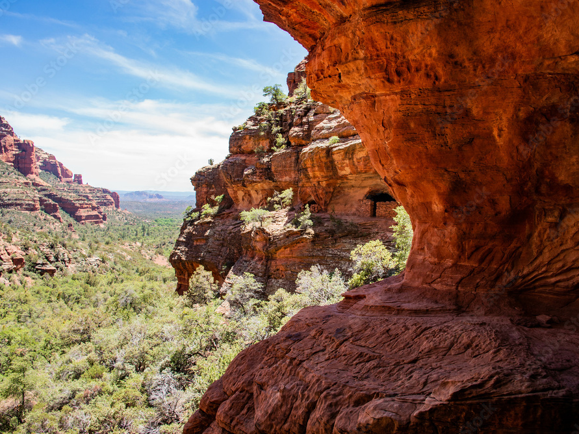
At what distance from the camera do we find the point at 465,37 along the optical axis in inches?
219

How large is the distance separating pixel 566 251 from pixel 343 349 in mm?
4095

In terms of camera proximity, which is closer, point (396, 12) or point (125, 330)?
point (396, 12)

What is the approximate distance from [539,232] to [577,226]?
0.59m

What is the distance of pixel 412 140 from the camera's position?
666 centimetres

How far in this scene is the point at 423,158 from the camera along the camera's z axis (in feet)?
22.0

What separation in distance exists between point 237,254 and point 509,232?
2706 cm

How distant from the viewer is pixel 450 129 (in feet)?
20.5

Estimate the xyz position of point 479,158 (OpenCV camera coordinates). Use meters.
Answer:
(3.55, -1.08, 6.19)

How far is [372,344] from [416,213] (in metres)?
3.48

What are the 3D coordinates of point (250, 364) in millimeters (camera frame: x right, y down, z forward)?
(-789, 2991, 6846)

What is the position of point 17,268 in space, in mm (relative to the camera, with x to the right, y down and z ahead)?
(-41372, 7873, 52091)

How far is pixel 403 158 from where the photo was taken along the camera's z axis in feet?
22.8

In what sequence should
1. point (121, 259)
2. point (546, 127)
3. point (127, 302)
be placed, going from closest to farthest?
1. point (546, 127)
2. point (127, 302)
3. point (121, 259)

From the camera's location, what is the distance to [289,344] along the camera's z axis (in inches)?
256

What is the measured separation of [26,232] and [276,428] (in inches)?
3054

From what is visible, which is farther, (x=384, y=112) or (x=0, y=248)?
(x=0, y=248)

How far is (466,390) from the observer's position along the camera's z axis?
13.0ft

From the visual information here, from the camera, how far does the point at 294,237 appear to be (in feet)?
80.7

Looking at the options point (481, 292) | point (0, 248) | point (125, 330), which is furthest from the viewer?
point (0, 248)

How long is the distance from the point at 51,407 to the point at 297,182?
21537mm

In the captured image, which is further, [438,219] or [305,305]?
[305,305]

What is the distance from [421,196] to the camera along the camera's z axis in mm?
7382
